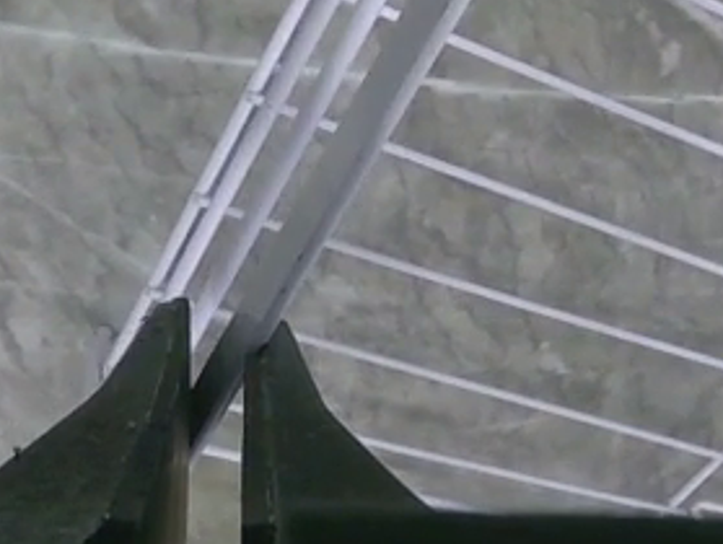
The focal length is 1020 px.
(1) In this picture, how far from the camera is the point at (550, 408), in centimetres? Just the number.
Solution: 34.0
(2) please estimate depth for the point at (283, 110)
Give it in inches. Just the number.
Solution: 9.7
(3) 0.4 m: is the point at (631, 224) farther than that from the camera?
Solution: No
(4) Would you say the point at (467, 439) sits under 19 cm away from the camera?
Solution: No
